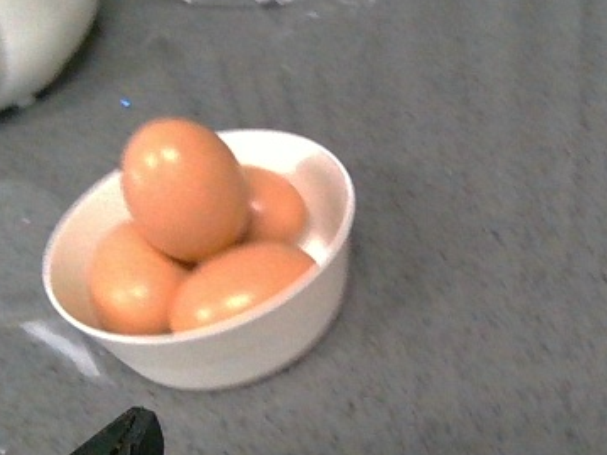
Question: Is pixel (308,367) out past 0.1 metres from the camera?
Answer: Yes

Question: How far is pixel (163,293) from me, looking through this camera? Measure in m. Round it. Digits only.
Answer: 0.25

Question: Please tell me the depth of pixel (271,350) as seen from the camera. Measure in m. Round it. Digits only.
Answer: 0.24

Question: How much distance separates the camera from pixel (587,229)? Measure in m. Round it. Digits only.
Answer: 0.28

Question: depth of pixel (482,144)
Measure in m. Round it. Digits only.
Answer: 0.35

